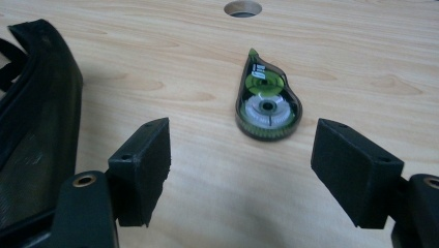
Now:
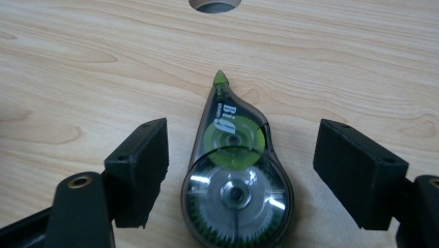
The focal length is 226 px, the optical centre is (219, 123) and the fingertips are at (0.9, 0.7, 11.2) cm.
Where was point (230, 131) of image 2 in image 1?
[262, 77]
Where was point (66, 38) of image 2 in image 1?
[141, 33]
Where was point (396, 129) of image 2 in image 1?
[368, 83]
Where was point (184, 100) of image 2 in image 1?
[228, 67]
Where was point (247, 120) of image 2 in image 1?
[272, 72]
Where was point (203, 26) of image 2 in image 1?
[236, 25]
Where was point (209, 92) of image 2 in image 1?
[246, 61]
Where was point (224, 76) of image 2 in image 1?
[255, 51]
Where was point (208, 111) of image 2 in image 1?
[247, 68]
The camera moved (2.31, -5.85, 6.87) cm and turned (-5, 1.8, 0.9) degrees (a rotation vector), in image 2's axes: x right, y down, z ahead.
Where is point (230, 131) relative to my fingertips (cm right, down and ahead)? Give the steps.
Same point in image 1: (262, 77)
Lens distortion: small
Corrected for the turn = (262, 77) rotated by (5, -1.8, -0.9) degrees = (255, 56)
Shift in y = 56 - 131 = -75 px
Pixels from centre = 56 - 123 = -67 px
Depth = (focal length · move down - pixels from centre · move ahead) / shift = (226 · (-5.85) - (-67) · 6.87) / (-75) = (-1322.1 - (-460.29)) / (-75) = -861.81 / (-75) = 11.5 cm
Right of the camera = (x - centre x) · depth / focal length = (230 - 219) · 11.5 / 226 = 0.6 cm
Down from the camera = (y - centre y) · depth / focal length = (131 - 123) · 11.5 / 226 = 0.4 cm
Offset = (right, down, depth) - fingertips = (0.6, 0.4, 11.5) - (0.9, 0.7, 11.2) = (-0.3, -0.3, 0.3) cm
Between the fingers? yes
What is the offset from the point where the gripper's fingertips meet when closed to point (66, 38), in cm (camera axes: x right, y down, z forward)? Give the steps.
Same point in image 1: (141, 33)
Lens distortion: small
Corrected for the turn = (141, 33) rotated by (5, -1.8, -0.9) degrees = (128, 9)
Shift in x = 128 - 66 = 62 px
Pixels from centre = 128 - 219 = -91 px
Depth = (focal length · move right - pixels from centre · move ahead) / shift = (226 · 2.31 - (-91) · 6.87) / 62 = (522.06 - (-625.17)) / 62 = 1147.23 / 62 = 18.5 cm
Right of the camera ≈ -12.6 cm
Down from the camera ≈ -7.1 cm
Offset = (right, down, depth) - fingertips = (-12.6, -7.1, 18.5) - (0.9, 0.7, 11.2) = (-13.5, -7.8, 7.3) cm
Between the fingers? no
